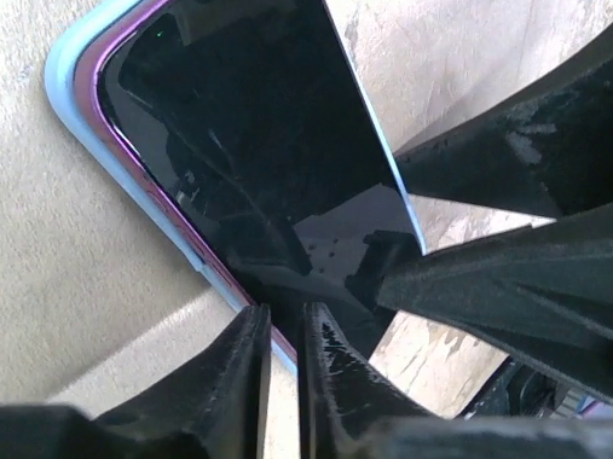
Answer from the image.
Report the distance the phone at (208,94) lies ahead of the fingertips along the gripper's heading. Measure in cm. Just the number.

2.3

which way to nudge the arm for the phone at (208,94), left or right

left

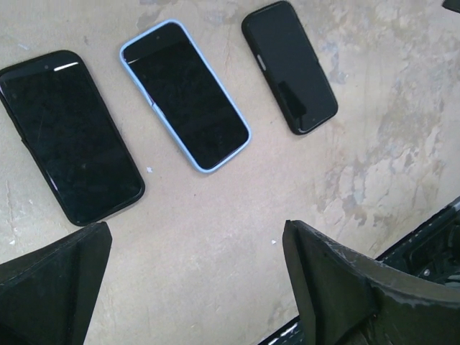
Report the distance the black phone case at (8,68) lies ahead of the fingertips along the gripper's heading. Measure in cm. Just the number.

15.6

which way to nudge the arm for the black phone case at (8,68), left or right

left

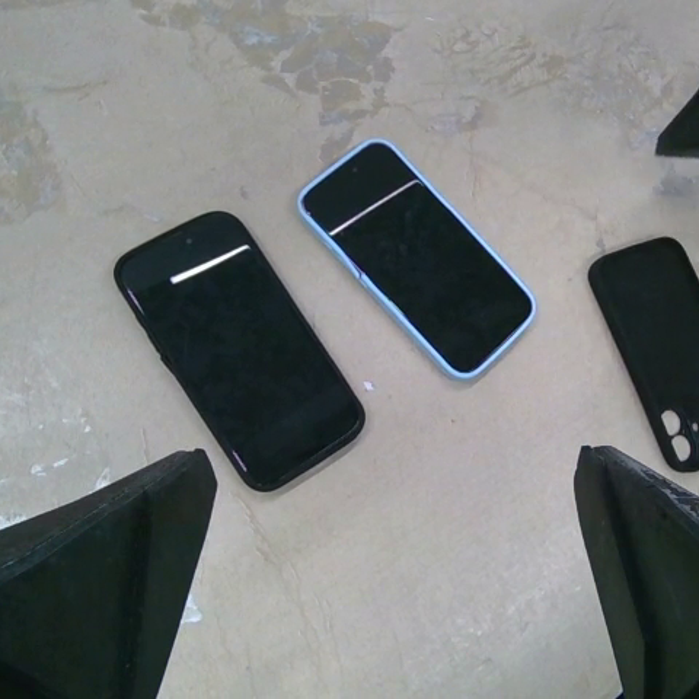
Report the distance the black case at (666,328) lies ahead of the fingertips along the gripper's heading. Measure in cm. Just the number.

21.4

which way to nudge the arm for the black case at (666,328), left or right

right

